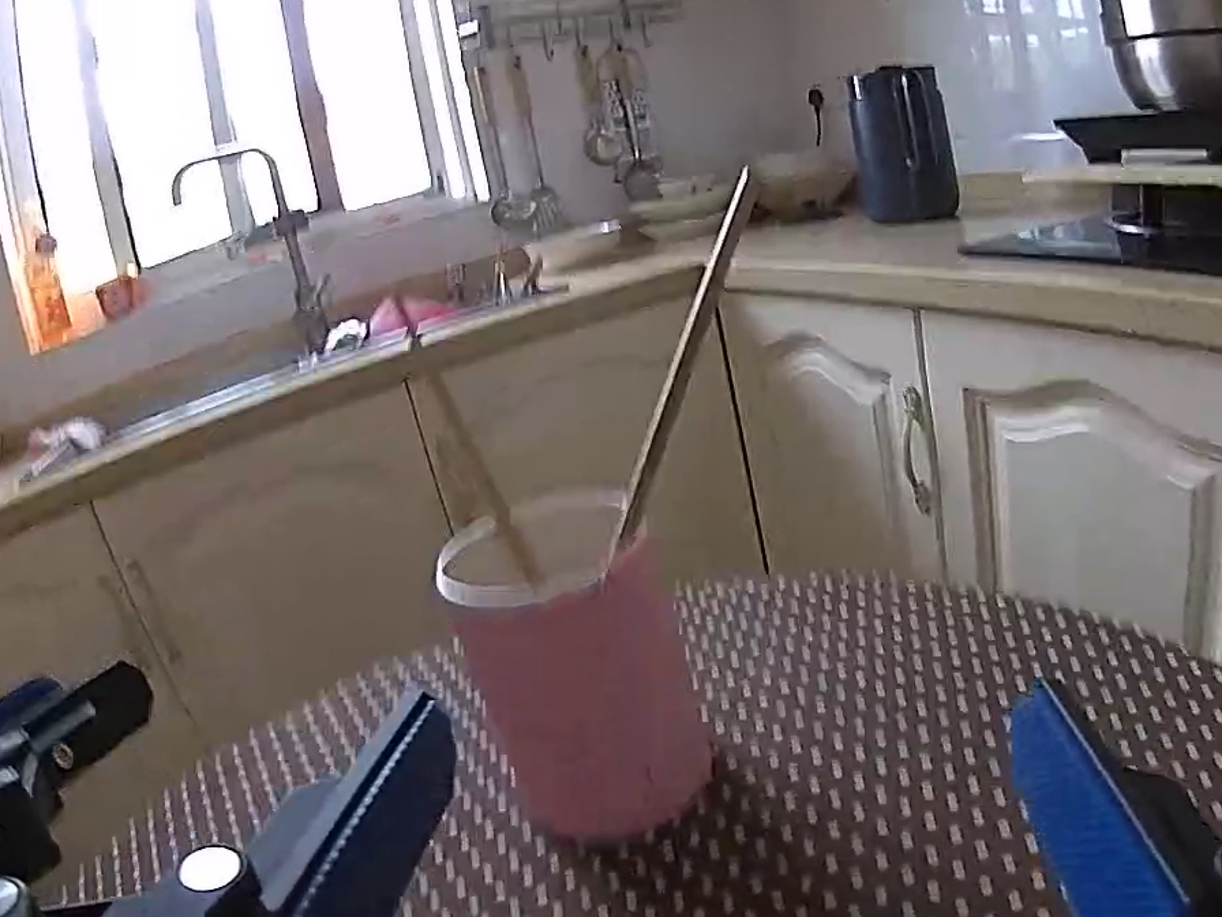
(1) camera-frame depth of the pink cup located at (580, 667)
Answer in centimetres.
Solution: ~27.5cm
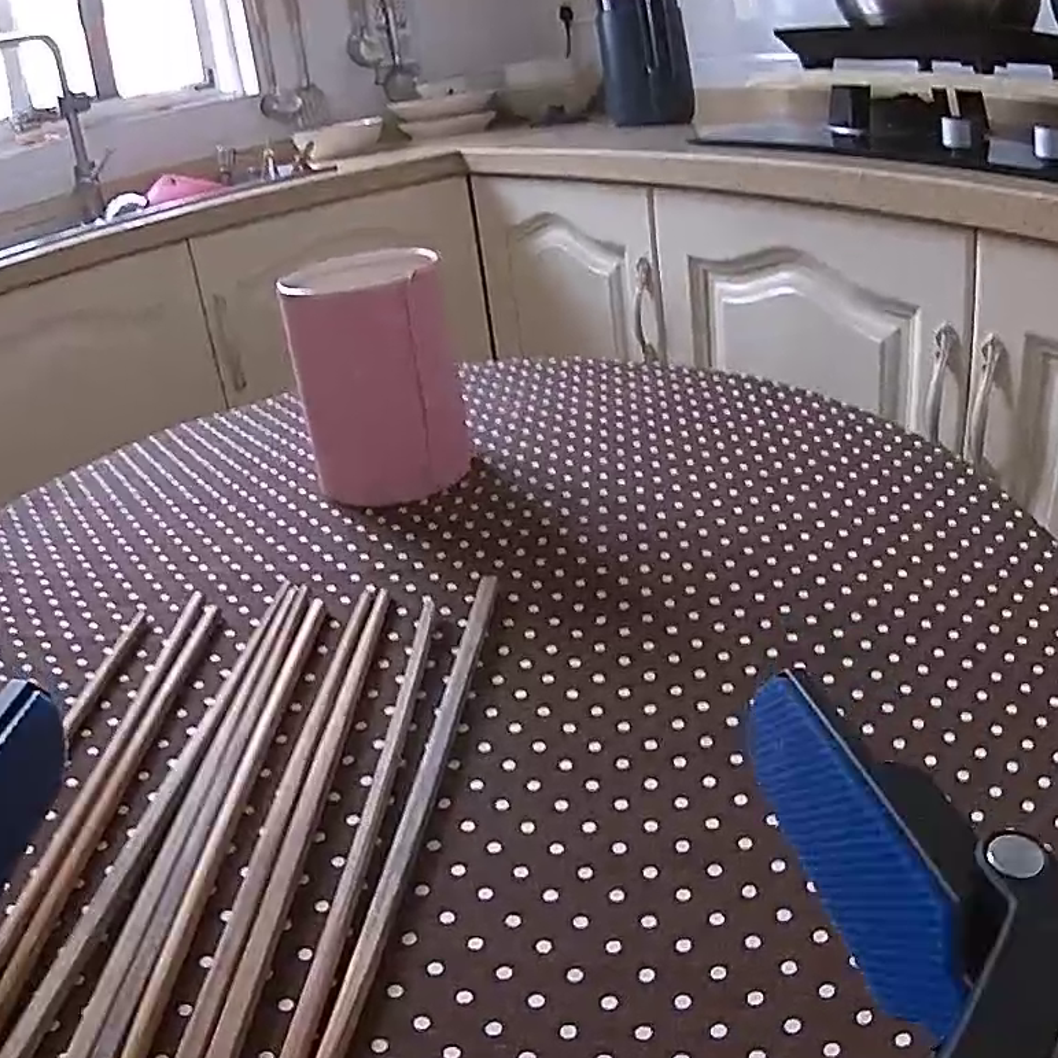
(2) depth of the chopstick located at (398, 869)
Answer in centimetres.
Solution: ~21.2cm
